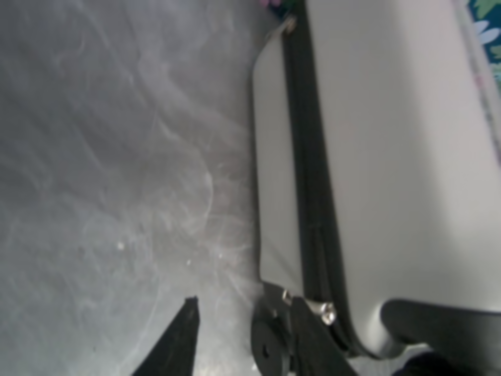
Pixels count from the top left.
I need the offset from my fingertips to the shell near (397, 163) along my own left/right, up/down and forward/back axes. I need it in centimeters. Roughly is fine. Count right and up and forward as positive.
(+10, +4, +7)

